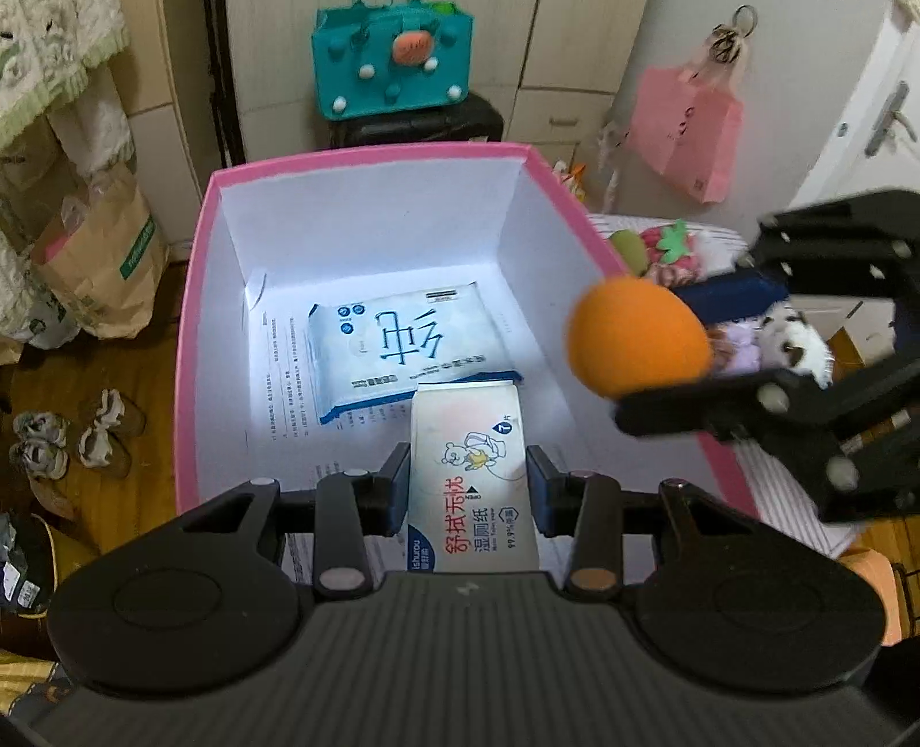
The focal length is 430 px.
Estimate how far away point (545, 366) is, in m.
0.284
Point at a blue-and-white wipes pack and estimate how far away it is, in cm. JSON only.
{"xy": [403, 345], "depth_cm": 25.8}
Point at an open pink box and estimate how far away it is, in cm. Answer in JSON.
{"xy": [368, 158], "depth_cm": 22.7}
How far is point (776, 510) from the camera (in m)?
0.244
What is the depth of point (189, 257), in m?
1.061
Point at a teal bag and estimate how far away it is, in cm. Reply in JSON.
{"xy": [391, 58], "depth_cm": 61.4}
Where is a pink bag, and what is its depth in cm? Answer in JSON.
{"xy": [685, 144], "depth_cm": 80.0}
